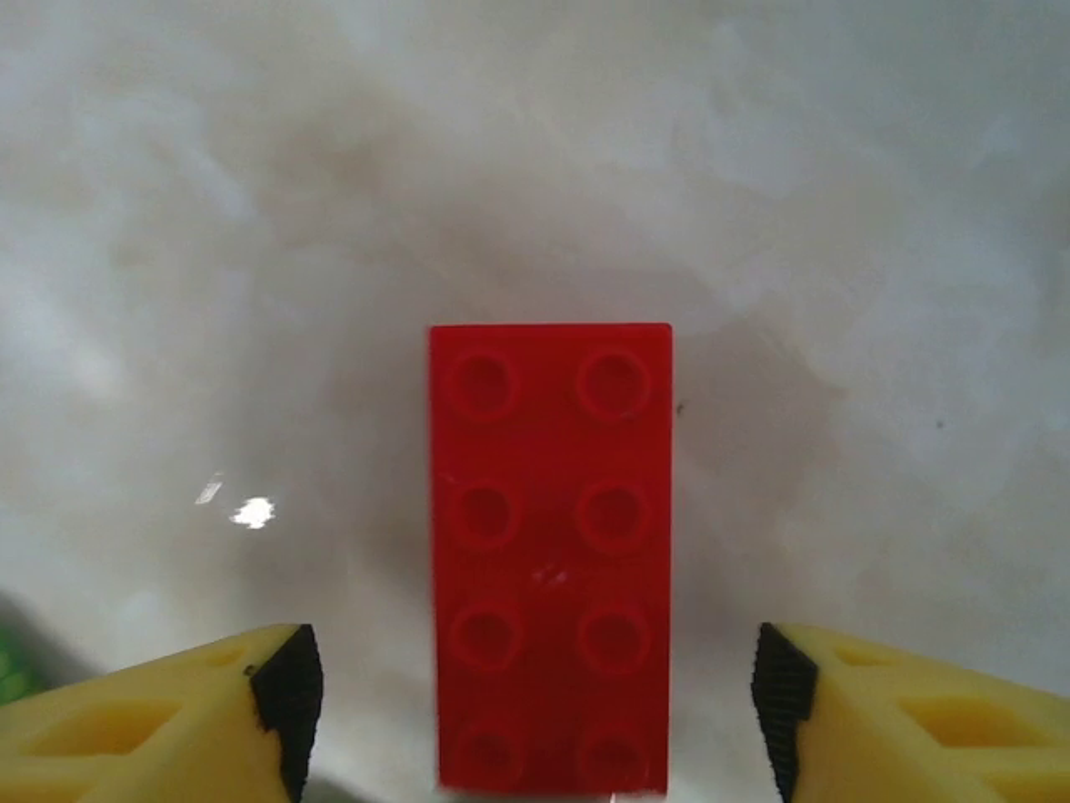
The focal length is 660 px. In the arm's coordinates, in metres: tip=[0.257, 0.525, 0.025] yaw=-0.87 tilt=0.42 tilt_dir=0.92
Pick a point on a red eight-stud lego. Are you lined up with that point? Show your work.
Red eight-stud lego: pixel (550, 552)
Going straight down, the gripper lands at: (539, 657)
Gap right in the image ~ 0.003 m
Gap up in the image ~ 0.017 m
Image right, in the arm's axes = (cos(yaw), sin(yaw)) = (cos(-0.87), sin(-0.87)) = (0.645, -0.764)
Image up, in the arm's axes = (-sin(yaw), cos(yaw)) = (0.764, 0.645)
Move = gap right * image right + gap up * image up = 0.003 * (0.645, -0.764) + 0.017 * (0.764, 0.645) = (0.015, 0.009) m
Target = tip + move = (0.257, 0.525) + (0.015, 0.009) = (0.272, 0.534) m
Length of the move = sqrt(0.015**2 + 0.009**2) = 0.017 m
Lined up (within 0.02 m)? 0.017 < 0.02, so yes
